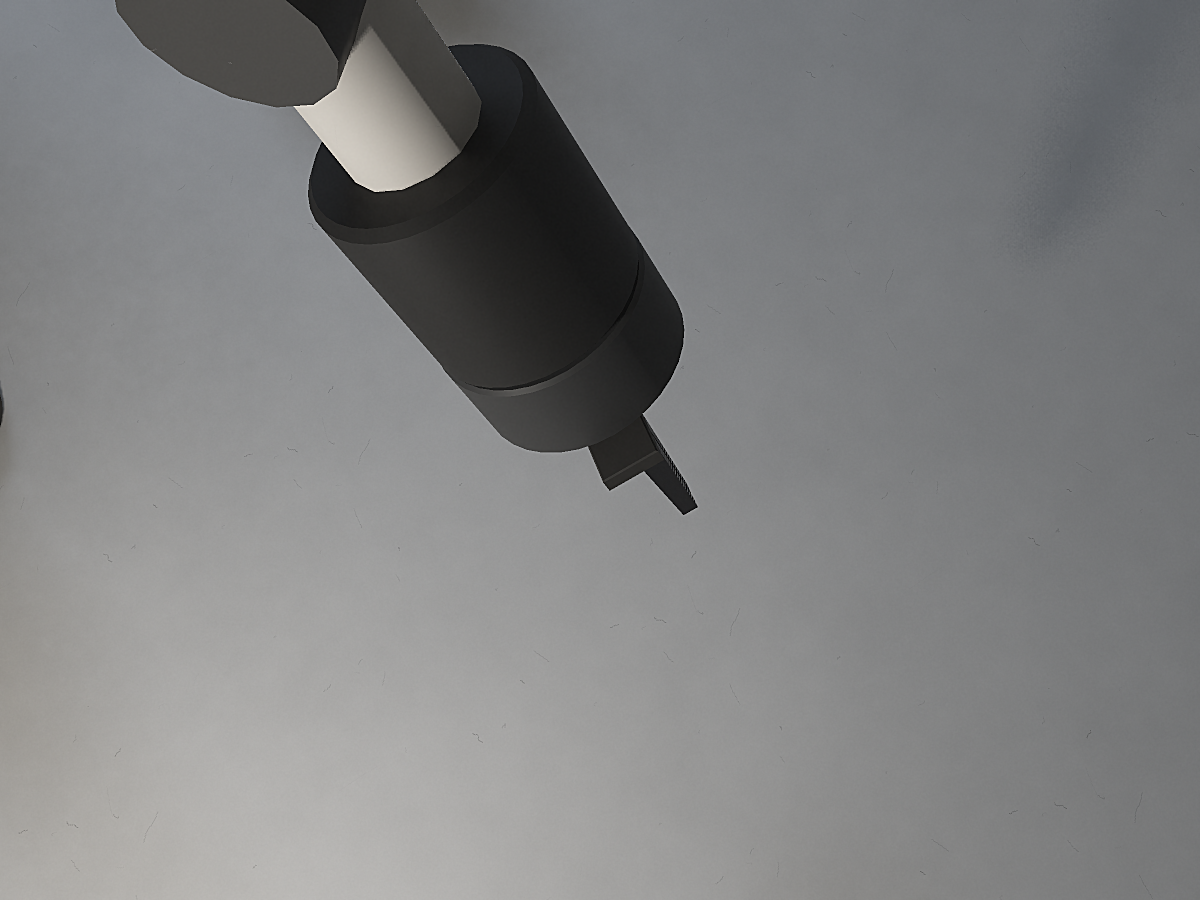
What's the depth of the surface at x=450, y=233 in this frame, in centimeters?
Around 38.8 centimeters
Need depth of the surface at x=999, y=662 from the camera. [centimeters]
Around 71.5 centimeters
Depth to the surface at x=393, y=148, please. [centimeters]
Around 38.3 centimeters
